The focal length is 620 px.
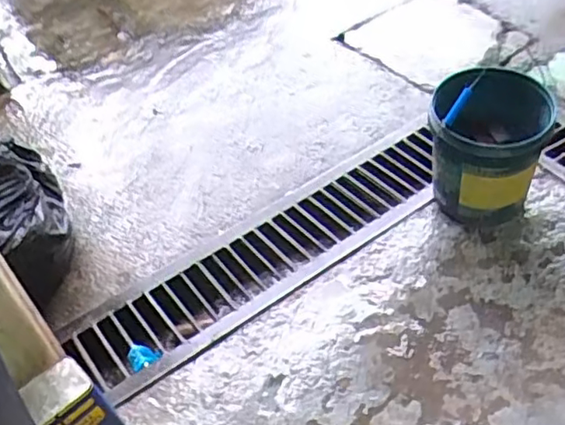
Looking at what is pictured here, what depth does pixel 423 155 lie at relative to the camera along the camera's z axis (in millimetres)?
2049

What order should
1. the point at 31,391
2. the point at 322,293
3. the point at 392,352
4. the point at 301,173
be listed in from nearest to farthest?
the point at 31,391 < the point at 392,352 < the point at 322,293 < the point at 301,173

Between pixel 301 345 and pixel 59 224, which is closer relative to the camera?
pixel 301 345

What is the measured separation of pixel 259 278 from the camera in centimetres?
177.3

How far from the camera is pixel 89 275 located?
1.85 m

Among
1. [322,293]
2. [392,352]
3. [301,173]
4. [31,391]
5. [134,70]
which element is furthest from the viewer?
[134,70]

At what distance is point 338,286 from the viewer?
163.6cm

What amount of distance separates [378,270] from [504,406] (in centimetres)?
49.8

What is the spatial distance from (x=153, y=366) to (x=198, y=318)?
20.6cm

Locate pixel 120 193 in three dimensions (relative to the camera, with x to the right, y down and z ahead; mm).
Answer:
(-546, -61, 2142)

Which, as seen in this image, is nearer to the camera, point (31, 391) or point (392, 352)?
point (31, 391)

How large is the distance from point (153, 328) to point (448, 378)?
787 millimetres

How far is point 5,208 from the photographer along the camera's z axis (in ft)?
5.49

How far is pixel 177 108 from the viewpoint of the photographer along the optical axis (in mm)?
2486

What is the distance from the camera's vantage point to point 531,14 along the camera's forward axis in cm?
266.0

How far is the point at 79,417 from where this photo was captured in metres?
1.26

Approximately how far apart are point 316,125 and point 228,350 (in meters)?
1.01

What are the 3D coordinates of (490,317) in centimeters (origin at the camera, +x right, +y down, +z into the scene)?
(52.1, 26.2, 149.9)

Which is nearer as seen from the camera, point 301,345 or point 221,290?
point 301,345

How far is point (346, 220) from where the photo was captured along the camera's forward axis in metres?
1.86

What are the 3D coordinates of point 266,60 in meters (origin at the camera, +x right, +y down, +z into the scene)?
(-0.067, -0.655, 2.732)

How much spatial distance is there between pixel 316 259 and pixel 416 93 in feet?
2.84

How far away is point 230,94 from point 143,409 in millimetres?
1433
